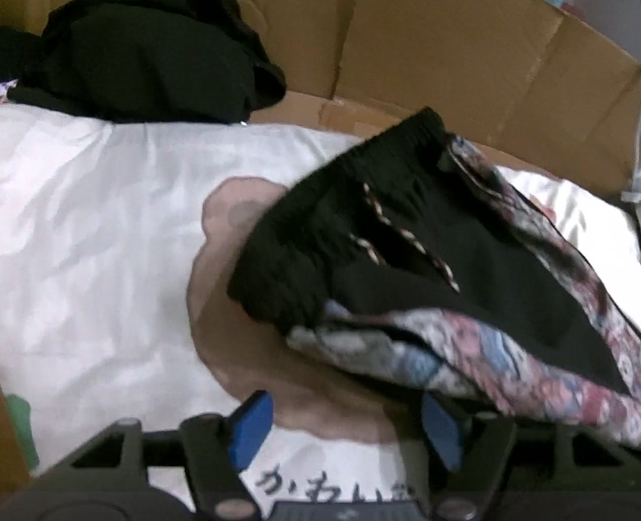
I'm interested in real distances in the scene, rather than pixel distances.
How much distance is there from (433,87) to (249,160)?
24.6 centimetres

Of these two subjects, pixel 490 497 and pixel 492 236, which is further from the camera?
pixel 492 236

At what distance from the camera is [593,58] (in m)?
0.30

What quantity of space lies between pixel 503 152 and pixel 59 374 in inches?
21.05

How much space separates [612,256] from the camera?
0.35 meters

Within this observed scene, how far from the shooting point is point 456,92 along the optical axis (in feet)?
1.31

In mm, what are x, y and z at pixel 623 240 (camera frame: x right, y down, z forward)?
(397, -39, 377)

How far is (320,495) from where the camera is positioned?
18.2 centimetres

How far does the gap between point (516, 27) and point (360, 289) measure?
1.157 feet

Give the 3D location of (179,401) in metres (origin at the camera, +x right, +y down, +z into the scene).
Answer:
(-0.084, 0.080, 0.199)

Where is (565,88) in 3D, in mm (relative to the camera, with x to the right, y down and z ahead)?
(287, -219, 347)

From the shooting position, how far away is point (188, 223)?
0.876ft

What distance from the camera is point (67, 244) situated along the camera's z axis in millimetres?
237

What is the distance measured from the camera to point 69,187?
0.863 feet

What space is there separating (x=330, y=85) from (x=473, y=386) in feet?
1.27

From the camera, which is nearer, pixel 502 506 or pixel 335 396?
pixel 502 506

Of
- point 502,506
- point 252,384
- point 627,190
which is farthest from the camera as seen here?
point 627,190

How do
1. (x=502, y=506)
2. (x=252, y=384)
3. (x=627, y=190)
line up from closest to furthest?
(x=502, y=506) < (x=252, y=384) < (x=627, y=190)

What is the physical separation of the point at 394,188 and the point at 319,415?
17.5cm

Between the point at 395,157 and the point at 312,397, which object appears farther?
the point at 395,157

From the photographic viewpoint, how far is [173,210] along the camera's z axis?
271 mm

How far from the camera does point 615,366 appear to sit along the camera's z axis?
0.26m

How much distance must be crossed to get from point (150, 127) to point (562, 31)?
0.44 metres
